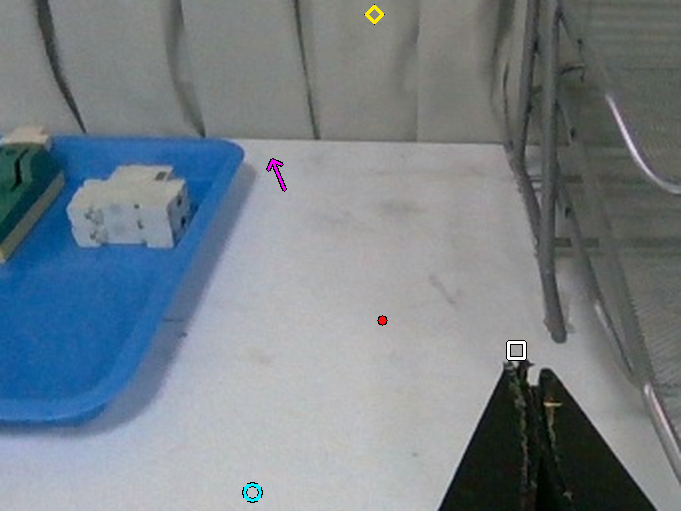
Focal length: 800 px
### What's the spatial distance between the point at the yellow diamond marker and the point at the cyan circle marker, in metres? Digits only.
0.403

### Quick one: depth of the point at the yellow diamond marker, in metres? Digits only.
0.656

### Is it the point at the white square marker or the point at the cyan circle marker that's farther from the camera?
point at the white square marker

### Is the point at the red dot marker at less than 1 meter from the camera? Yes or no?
Yes.

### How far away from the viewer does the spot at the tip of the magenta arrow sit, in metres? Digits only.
0.738

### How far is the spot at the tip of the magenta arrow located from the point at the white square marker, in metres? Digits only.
0.330

